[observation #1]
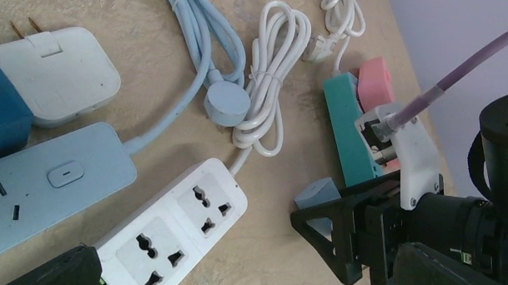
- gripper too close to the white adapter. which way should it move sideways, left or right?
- Right
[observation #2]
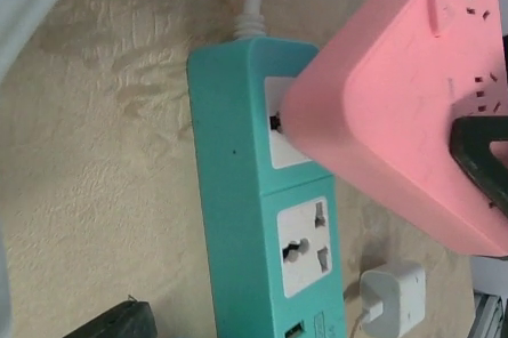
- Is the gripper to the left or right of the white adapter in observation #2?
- Left
